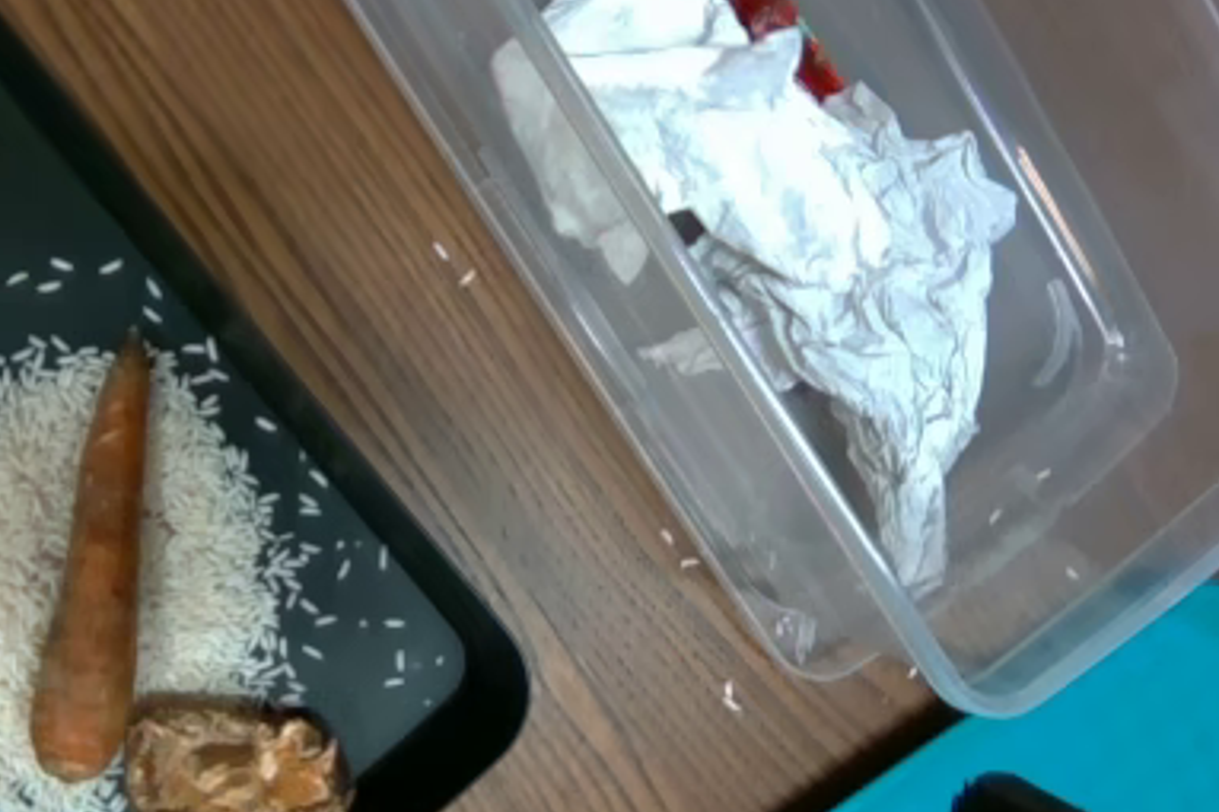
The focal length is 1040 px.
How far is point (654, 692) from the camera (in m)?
0.35
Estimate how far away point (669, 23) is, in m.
0.31
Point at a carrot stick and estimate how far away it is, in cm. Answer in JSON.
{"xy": [90, 641], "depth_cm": 28.1}
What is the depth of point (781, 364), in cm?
33.1
